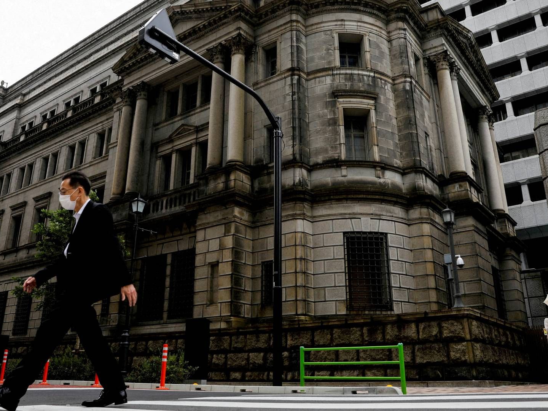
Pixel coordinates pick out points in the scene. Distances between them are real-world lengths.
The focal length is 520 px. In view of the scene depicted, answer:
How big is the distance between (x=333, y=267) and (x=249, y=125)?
7748 mm

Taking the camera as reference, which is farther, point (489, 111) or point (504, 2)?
point (504, 2)

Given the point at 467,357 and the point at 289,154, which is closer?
the point at 467,357

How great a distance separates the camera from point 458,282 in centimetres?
2147

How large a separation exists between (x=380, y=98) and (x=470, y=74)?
35.1 feet

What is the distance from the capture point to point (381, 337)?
1542cm

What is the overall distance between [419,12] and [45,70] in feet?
109

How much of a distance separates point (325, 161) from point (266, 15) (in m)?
8.42

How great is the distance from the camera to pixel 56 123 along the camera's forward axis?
119ft

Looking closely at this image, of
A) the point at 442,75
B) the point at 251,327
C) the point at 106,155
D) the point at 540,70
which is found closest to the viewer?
the point at 251,327

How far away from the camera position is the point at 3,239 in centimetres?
3584

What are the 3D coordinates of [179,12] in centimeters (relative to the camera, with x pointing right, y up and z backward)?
(-495, 1012, -2703)

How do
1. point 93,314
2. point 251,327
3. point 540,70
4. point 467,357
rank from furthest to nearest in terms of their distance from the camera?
point 540,70 → point 251,327 → point 467,357 → point 93,314

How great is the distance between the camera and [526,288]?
33.3m

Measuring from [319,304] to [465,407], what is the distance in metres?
15.0

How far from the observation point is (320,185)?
21.1m

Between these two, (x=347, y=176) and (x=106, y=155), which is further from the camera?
(x=106, y=155)

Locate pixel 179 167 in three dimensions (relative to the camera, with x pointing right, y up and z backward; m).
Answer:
(-4.86, 1.96, -26.34)

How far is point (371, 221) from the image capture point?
2060 cm

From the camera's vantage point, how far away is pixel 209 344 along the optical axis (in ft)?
58.8

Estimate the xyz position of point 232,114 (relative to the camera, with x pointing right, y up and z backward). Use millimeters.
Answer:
(-1853, 4051, -23132)

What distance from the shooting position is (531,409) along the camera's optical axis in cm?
432

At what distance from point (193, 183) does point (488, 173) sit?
17641mm
